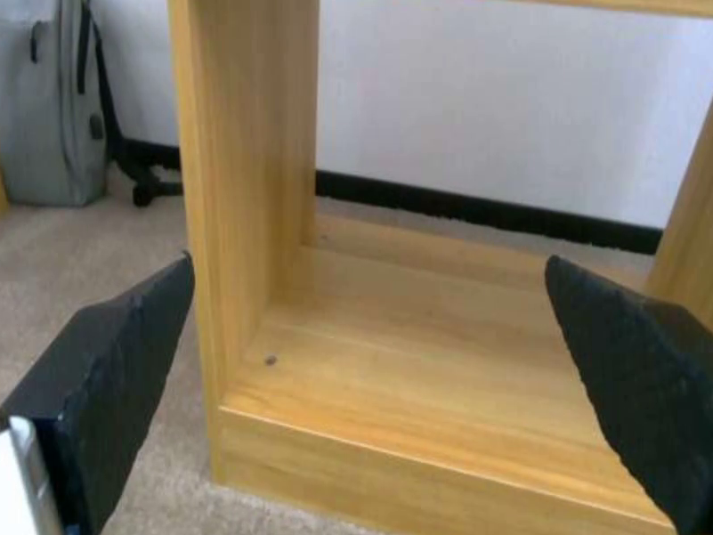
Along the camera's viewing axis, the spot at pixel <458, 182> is 99.1 centimetres out.
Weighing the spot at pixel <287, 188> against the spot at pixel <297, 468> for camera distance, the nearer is the spot at pixel <297, 468>.
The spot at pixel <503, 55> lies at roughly 88.9 centimetres from the camera.
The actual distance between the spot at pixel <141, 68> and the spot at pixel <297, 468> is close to 88.8 centimetres.
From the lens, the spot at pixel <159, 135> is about 106.7 centimetres away.
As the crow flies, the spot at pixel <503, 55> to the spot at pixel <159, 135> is 81.3 centimetres.
